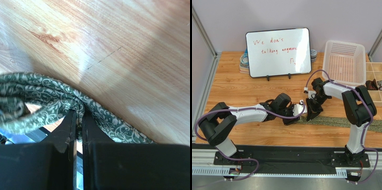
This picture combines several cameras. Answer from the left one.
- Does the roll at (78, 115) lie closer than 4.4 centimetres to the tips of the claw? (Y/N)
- Y.
